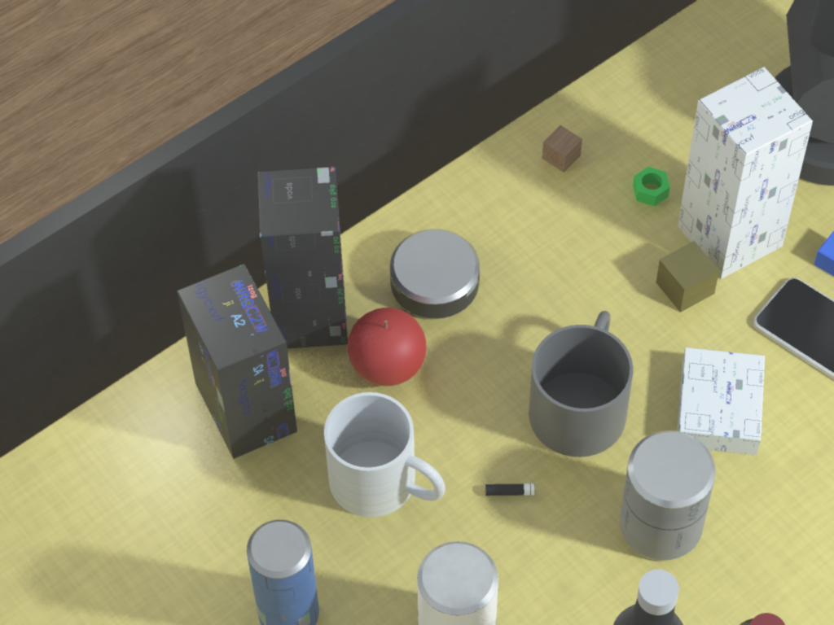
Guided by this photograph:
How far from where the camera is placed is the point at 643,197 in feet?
6.717

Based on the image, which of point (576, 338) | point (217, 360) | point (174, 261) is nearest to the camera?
point (217, 360)

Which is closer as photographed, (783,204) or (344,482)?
(344,482)

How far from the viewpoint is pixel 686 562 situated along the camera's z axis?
6.063 feet

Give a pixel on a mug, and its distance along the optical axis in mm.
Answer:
[375,443], 1911 mm

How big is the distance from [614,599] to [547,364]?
226 mm

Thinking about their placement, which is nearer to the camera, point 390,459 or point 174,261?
point 390,459

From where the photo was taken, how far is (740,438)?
188.2 centimetres

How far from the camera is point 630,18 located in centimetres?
232.3

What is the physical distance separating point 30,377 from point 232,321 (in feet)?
1.039

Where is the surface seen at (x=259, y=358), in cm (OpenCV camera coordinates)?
(-13.4, 3.9, 179.0)

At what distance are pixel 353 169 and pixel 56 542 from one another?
52.2 centimetres

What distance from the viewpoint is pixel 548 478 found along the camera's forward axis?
189.4 cm

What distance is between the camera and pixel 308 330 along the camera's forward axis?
1946mm

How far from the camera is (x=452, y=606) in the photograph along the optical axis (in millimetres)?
1696

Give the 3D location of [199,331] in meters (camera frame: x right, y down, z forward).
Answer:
(-0.186, 0.016, 1.795)

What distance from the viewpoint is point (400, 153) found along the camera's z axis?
2195 mm

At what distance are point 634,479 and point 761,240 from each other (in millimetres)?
334
